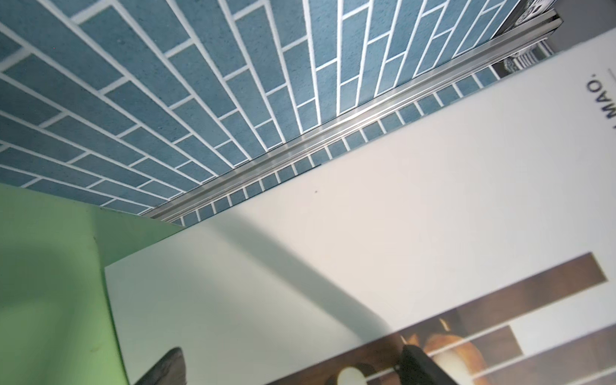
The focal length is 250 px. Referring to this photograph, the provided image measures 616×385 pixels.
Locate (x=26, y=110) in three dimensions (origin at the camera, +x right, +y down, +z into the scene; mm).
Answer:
(-293, -80, 248)

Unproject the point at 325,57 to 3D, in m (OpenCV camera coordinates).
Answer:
(0.023, -0.179, 0.380)

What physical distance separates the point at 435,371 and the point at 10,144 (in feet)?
1.44

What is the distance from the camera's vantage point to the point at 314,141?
0.53m

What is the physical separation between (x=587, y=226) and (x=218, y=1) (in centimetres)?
30.4

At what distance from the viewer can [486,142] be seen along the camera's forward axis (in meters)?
0.12

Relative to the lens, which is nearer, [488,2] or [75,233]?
[75,233]

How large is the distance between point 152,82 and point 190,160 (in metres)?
0.17

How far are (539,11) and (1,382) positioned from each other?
792 millimetres

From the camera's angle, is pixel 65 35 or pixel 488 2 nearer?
pixel 65 35

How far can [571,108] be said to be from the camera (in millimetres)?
120

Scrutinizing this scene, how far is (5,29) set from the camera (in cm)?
19.2

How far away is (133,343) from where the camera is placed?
0.11 metres

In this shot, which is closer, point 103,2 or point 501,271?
point 501,271

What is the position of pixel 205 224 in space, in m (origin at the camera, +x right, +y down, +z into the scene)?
(-0.053, 0.016, 0.123)

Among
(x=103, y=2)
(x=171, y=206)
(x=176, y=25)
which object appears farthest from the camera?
(x=171, y=206)

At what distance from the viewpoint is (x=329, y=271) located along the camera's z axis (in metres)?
0.12

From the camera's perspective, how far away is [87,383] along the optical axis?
8.5 cm

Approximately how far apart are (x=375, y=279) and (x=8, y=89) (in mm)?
357

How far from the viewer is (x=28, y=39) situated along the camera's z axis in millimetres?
204

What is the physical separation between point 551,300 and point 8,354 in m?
0.20

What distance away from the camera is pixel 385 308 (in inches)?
4.39

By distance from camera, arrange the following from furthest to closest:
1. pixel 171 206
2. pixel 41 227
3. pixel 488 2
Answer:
1. pixel 171 206
2. pixel 488 2
3. pixel 41 227
